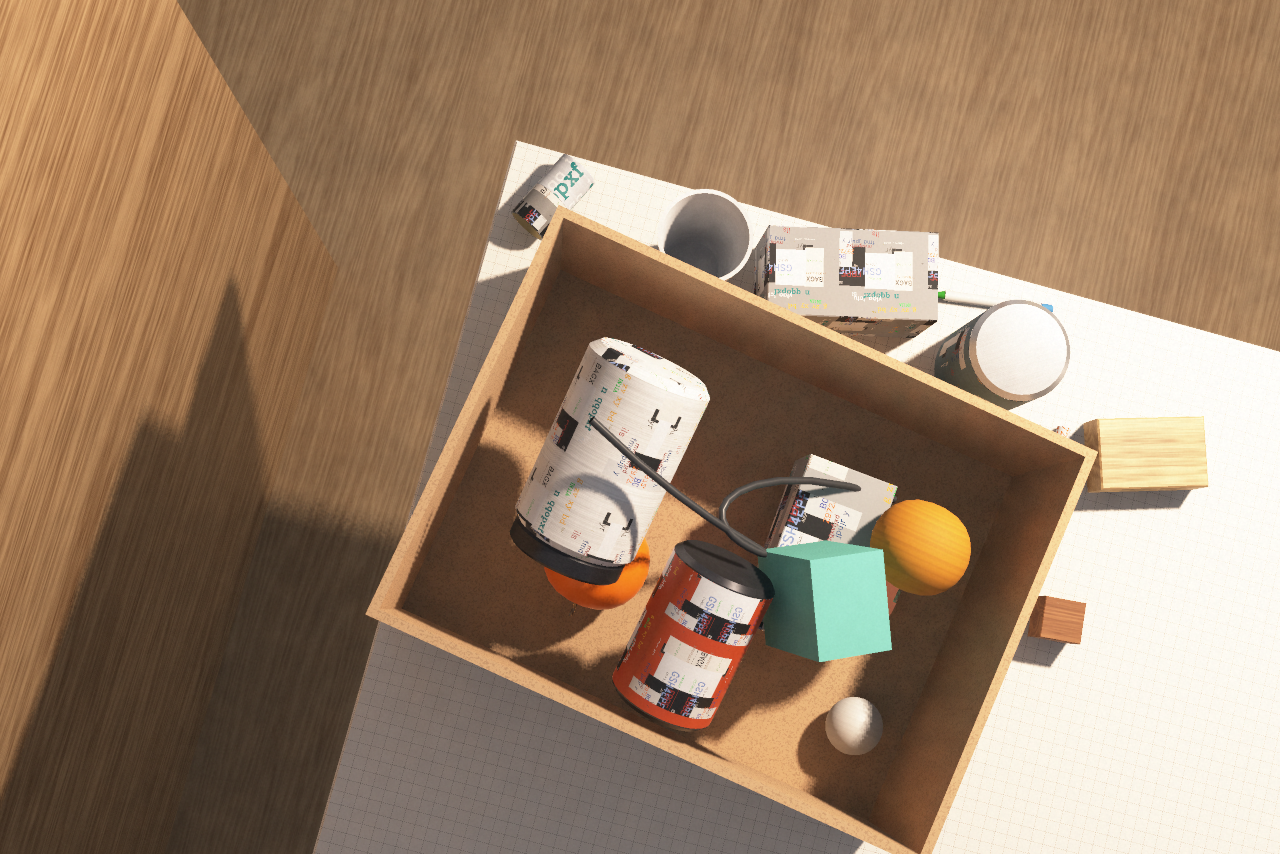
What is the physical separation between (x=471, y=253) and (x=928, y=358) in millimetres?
974

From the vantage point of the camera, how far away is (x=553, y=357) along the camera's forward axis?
1224 millimetres

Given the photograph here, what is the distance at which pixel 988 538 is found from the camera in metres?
1.223

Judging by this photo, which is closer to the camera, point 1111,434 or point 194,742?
point 1111,434

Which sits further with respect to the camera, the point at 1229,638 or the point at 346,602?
the point at 346,602

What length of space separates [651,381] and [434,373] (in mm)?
1084

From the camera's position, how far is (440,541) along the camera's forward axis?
3.947 ft

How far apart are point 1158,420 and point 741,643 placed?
1.314 ft

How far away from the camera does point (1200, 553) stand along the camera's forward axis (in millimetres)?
1241

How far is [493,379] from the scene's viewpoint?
3.590 ft

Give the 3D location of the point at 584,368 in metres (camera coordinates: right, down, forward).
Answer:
(-0.037, -0.039, 1.049)

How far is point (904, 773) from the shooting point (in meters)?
1.158

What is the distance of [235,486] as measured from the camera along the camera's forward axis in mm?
1813

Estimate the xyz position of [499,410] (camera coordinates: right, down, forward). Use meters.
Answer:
(-0.108, -0.013, 1.217)

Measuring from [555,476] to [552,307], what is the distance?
8.65 inches

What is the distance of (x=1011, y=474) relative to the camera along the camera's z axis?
123.0 cm

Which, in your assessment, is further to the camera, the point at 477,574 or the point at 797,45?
the point at 797,45

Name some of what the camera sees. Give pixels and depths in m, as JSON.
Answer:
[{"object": "box", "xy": [851, 278], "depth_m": 1.170}, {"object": "cube", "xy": [1057, 620], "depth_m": 1.197}]
